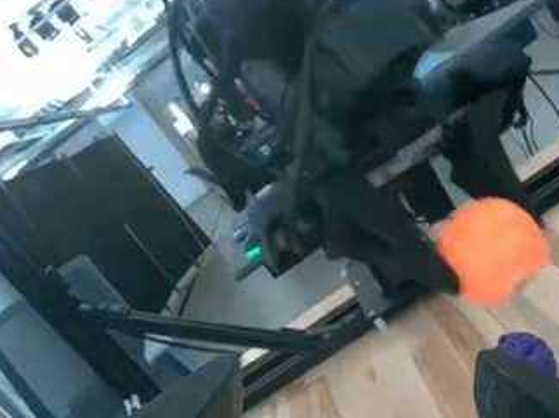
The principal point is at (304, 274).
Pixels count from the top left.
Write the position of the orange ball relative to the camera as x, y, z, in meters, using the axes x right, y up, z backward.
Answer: 0.091, 0.011, -0.269
